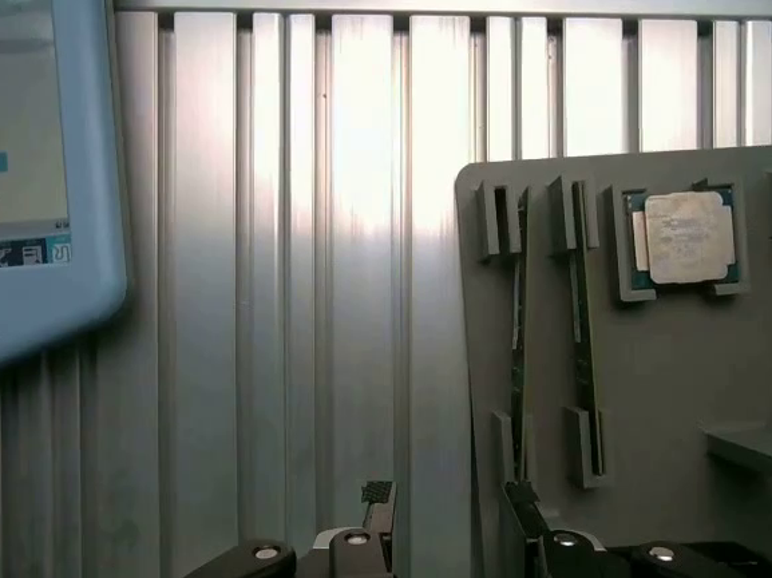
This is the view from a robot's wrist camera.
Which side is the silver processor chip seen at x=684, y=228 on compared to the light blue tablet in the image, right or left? Right
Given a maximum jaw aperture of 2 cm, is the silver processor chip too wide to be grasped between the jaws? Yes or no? Yes
